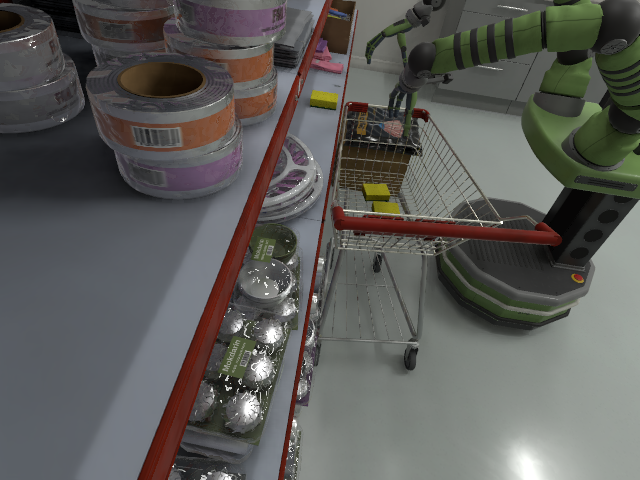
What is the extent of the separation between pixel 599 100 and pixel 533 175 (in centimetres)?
101.5

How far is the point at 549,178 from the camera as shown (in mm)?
2688

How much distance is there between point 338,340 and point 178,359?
1186mm

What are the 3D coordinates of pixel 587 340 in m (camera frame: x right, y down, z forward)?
(1.146, 0.431, 1.767)

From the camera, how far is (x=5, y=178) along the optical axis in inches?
17.62

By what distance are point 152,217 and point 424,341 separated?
56.67 inches

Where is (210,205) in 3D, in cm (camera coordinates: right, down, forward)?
(-12.1, -3.8, 45.5)

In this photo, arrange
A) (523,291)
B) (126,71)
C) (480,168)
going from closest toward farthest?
(126,71) → (523,291) → (480,168)

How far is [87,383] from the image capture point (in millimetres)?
299

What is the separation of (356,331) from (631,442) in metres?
1.038

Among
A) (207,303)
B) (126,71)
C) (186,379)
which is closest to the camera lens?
(186,379)

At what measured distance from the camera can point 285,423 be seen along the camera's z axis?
624mm

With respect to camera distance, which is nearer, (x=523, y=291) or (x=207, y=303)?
(x=207, y=303)

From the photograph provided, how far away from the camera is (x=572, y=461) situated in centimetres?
139.0

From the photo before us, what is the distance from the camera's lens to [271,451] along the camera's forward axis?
1.946ft

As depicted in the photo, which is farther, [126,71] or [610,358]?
[610,358]

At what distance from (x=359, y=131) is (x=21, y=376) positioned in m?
2.001

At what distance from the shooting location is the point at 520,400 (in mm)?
1529

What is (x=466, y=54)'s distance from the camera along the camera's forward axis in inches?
35.83

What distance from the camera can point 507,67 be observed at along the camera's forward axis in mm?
3000

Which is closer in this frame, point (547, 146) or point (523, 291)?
point (547, 146)

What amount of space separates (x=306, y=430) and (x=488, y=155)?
7.320ft

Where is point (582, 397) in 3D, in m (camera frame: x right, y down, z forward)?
(0.998, 0.599, 1.568)
